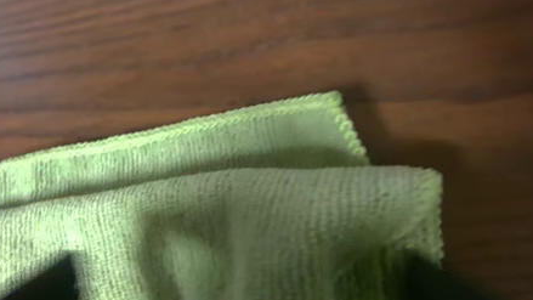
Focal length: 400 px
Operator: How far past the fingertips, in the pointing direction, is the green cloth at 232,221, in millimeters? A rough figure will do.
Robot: Approximately 12 mm.
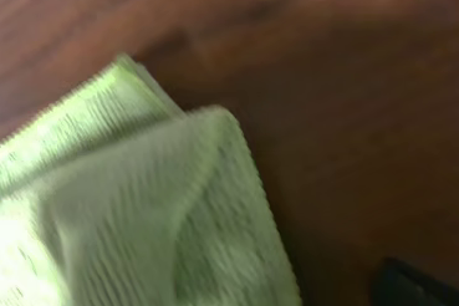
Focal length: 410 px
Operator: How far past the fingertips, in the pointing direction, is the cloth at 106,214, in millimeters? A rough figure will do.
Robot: Approximately 11 mm.
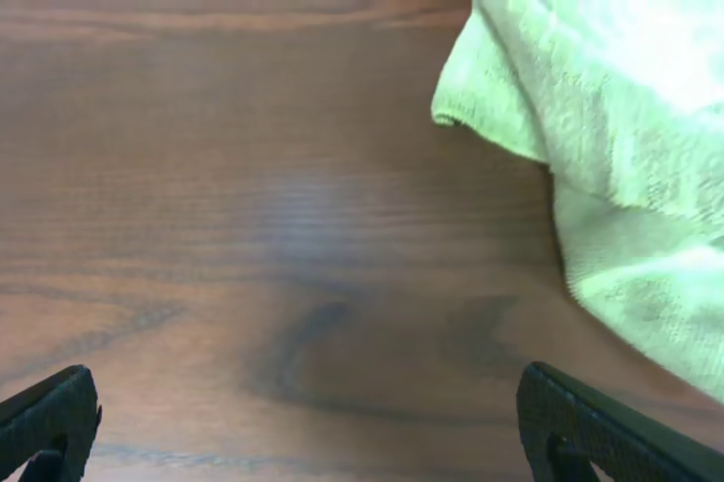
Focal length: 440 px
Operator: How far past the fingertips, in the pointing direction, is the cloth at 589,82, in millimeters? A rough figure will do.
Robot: Approximately 117 mm.
